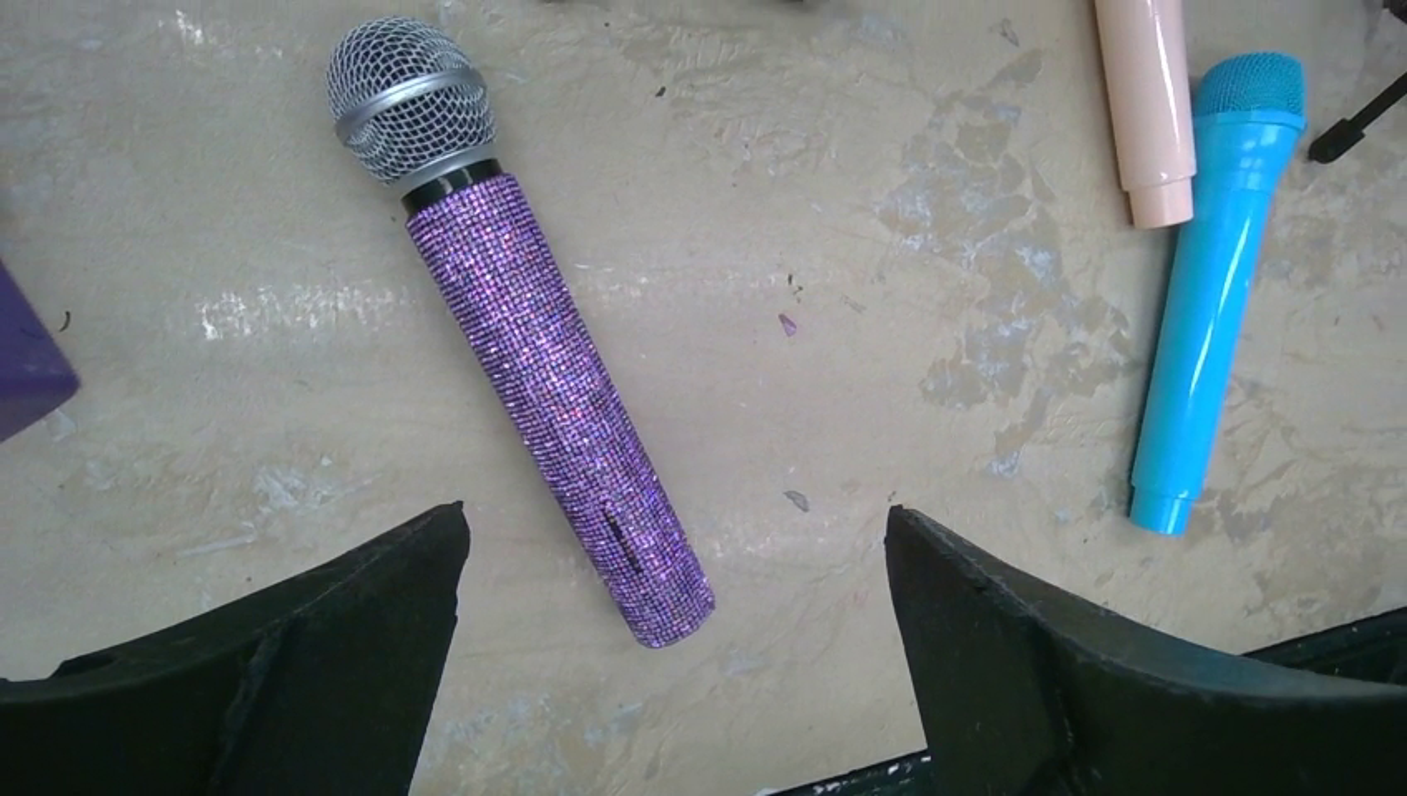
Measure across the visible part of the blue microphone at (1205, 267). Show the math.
Real size ≈ 23.0 cm
Opposite edges: (1132, 520), (1267, 53)
Apparent size = √((1267 − 1132)² + (520 − 53)²) = 486 px
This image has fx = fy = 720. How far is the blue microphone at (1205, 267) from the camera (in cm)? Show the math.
Depth = focal length × real size ÷ apparent size = 720 × 23.0 ÷ 486 = 34.1 cm
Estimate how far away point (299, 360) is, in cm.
25.7
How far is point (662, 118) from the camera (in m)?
0.287
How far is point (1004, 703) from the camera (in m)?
0.091
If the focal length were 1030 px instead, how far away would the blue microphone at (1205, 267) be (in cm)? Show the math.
Depth = focal length × real size ÷ apparent size = 1030 × 23.0 ÷ 486 = 48.7 cm
